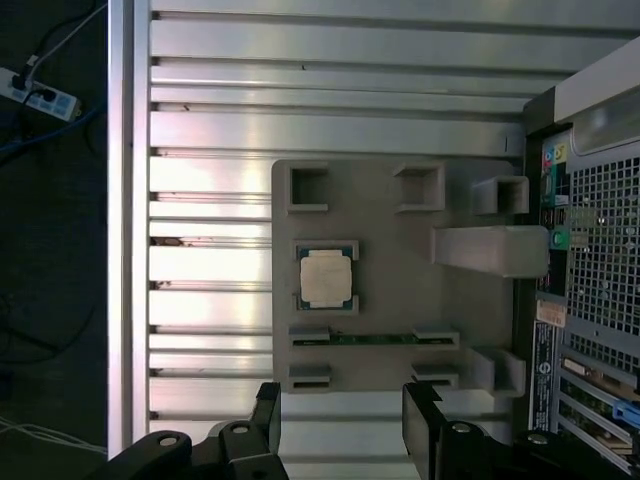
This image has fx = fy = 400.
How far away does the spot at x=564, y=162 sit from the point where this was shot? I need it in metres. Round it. 0.31
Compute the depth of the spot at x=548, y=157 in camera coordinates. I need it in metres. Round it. 0.33
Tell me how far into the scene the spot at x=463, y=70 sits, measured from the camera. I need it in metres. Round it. 0.36
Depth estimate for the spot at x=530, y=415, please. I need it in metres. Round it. 0.35
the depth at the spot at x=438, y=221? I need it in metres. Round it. 0.35
